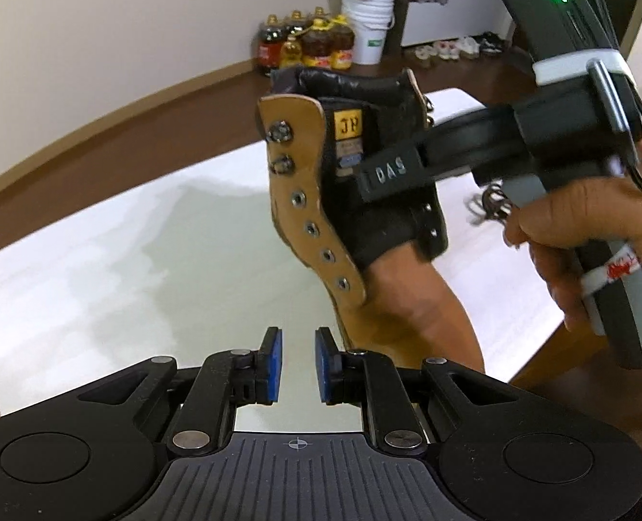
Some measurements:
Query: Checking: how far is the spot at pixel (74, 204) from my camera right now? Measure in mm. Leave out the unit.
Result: 1139
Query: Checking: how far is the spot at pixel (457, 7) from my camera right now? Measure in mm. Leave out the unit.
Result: 1838
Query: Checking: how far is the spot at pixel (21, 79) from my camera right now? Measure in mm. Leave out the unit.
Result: 916
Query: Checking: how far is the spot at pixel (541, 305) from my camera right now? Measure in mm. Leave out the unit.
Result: 326
